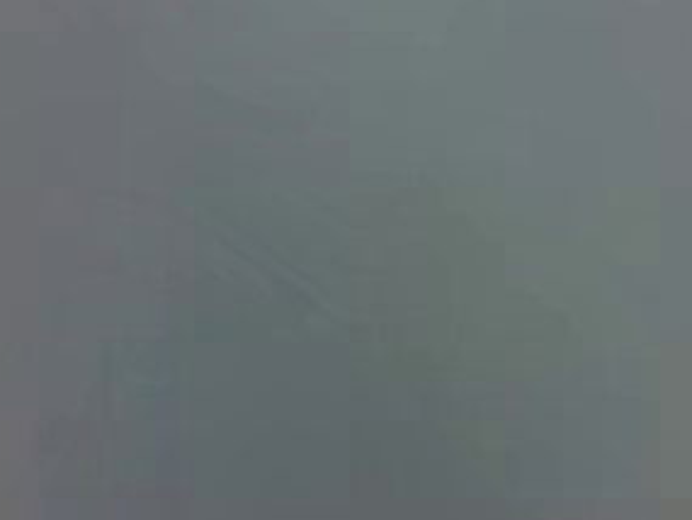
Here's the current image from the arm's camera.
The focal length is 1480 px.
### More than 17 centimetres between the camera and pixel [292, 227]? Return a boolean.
True

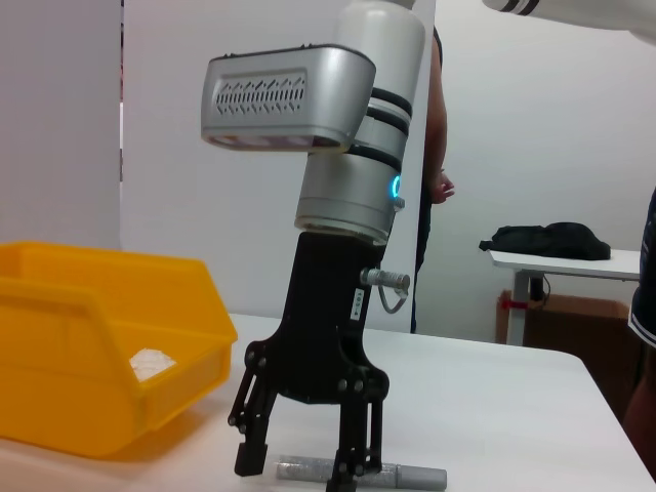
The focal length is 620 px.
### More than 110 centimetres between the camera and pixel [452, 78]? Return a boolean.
True

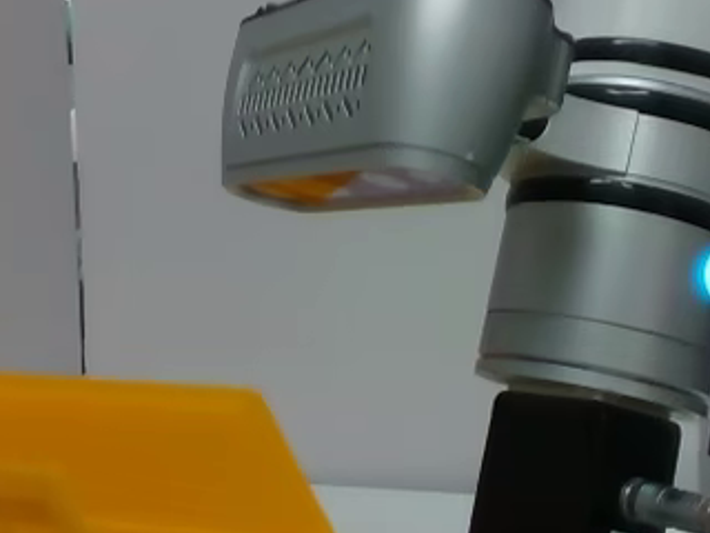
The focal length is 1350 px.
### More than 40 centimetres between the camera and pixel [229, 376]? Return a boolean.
True

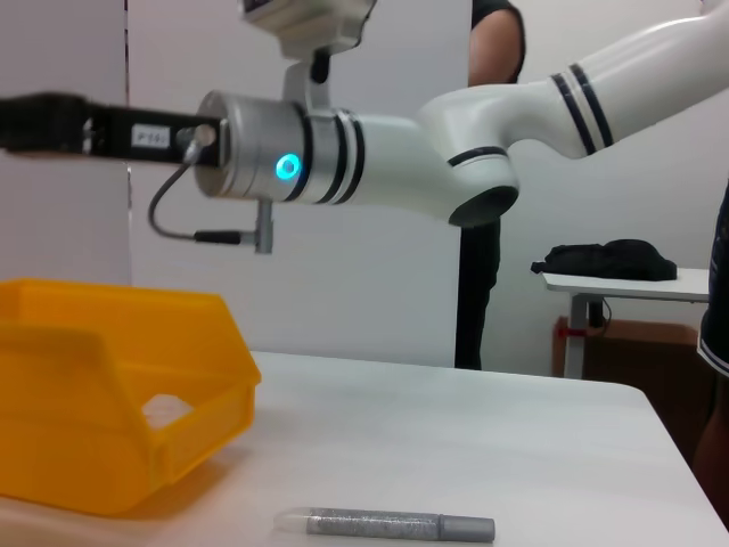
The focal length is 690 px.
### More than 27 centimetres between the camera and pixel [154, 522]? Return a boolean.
True

